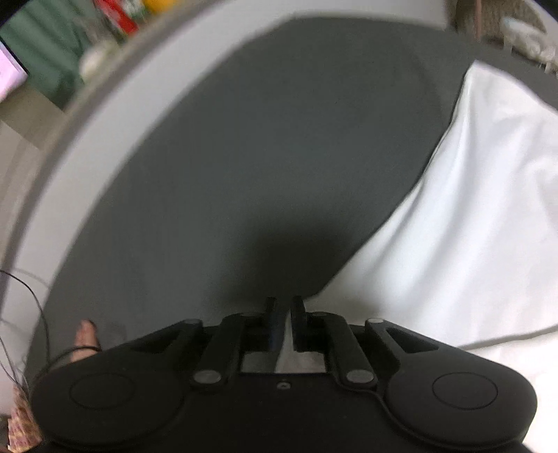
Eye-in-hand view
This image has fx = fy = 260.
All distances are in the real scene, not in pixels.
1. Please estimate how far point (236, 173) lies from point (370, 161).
5 inches.
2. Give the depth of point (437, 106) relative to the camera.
7 inches.
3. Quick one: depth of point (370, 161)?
7 inches.
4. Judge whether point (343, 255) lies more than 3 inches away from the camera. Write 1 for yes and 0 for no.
1
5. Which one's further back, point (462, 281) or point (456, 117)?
Point (456, 117).
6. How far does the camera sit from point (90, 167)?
12 inches.
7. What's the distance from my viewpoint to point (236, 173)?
9 inches.
